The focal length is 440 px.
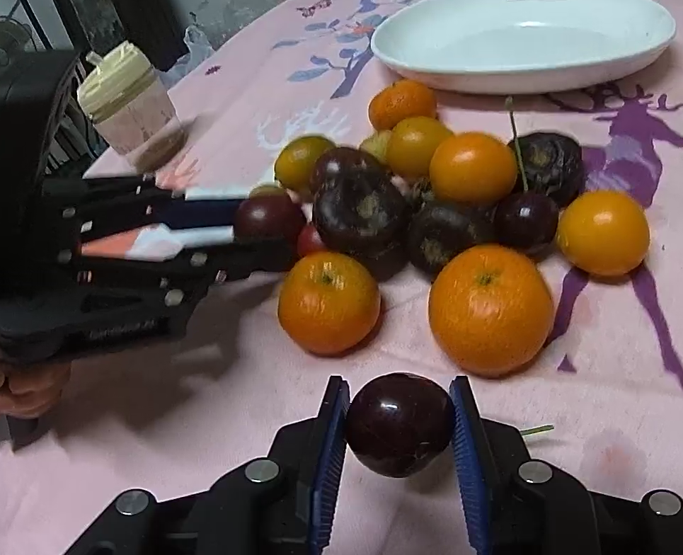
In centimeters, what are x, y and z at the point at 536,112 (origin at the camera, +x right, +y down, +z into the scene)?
(12.0, -10.5, 24.1)

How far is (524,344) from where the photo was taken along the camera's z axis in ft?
0.439

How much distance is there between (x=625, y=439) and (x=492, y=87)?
0.217 m

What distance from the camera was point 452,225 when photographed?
17.1cm

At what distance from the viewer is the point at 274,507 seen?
0.236ft

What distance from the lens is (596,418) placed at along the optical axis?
4.86 inches

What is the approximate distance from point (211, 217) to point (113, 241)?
0.541ft

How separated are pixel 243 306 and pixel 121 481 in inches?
4.50

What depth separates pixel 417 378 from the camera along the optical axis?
0.116 metres

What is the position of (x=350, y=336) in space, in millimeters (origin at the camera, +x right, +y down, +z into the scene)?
(3, 23, 172)

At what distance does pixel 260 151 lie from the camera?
336 millimetres

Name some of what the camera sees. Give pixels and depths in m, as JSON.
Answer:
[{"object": "cherry", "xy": [398, 423], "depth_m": 0.105}]

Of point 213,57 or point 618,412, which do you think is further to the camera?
point 213,57

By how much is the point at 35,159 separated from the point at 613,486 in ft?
0.719

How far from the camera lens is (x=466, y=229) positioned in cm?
16.8

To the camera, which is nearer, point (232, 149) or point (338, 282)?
point (338, 282)

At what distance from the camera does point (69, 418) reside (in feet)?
0.741

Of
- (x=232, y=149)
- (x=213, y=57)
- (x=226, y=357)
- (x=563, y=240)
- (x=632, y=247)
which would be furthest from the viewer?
(x=213, y=57)
